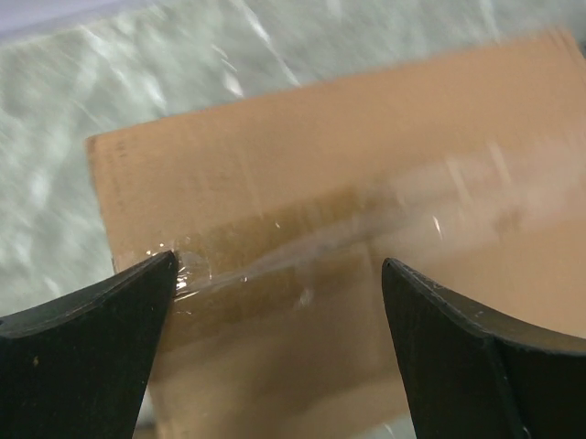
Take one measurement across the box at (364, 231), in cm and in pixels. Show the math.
Physical span ≈ 15.2 cm
Opposite edges: (330, 81), (405, 412)
Span in the image = sqrt((405 - 330)^2 + (412 - 81)^2) = 339 px
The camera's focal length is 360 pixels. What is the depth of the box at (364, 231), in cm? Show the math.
Distance from the camera = focal length * physical span / span in the image = 360 * 15.2 / 339 = 16.1 cm
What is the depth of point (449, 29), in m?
0.319
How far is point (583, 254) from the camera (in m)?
0.176
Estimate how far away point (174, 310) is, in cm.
13.7
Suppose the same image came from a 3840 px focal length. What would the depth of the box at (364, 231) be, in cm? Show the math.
Distance from the camera = focal length * physical span / span in the image = 3840 * 15.2 / 339 = 172.2 cm
